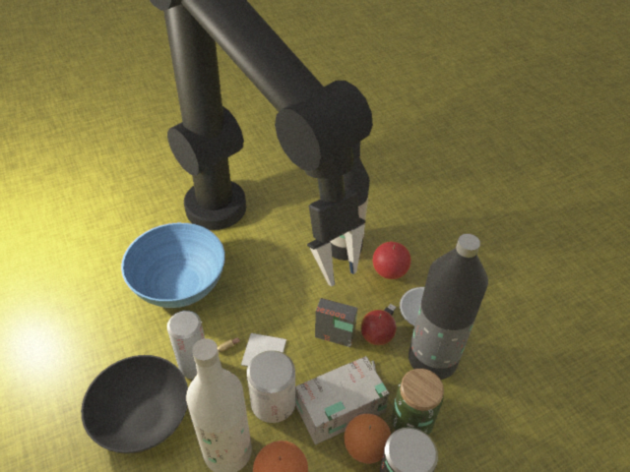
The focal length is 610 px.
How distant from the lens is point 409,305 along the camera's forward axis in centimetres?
114.2

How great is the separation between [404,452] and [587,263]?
24.58 inches

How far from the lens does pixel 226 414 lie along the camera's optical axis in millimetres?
795

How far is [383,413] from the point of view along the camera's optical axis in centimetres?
100.2

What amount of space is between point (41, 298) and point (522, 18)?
159.9 cm

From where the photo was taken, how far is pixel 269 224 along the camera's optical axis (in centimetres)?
128.4

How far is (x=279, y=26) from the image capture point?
183.7 centimetres

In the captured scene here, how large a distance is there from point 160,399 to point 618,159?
1166 mm

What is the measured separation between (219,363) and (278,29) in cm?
132.8

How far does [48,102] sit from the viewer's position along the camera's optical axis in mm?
1559

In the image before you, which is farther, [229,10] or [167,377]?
[167,377]

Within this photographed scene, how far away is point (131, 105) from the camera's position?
155.7cm

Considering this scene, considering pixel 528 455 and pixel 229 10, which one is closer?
pixel 229 10

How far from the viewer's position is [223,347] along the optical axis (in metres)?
1.068

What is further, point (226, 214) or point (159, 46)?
point (159, 46)

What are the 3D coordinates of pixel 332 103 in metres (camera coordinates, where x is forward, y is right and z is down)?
(0.864, 0.025, -0.189)

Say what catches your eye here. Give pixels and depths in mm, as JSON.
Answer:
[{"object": "bowl", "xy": [173, 265], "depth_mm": 1198}, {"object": "bottle", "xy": [219, 411], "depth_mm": 788}, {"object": "can", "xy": [184, 340], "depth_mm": 944}]

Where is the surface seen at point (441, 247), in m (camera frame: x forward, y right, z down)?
(1.249, 0.261, 0.023)
